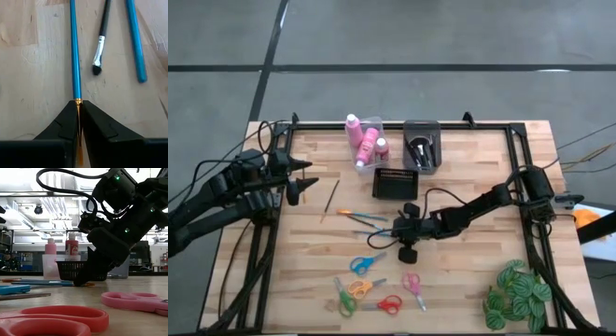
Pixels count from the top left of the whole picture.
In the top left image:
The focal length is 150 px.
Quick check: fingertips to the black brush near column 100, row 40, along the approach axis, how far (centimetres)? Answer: about 4.7 centimetres
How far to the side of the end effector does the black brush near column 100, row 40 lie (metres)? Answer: right 0.019 metres
